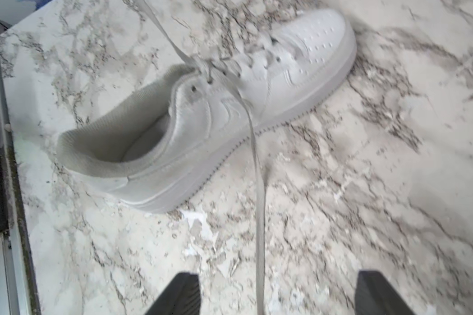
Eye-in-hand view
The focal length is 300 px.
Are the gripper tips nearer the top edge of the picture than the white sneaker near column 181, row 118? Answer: no
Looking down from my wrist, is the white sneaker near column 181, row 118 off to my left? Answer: yes
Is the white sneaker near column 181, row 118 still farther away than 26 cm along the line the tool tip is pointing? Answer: no
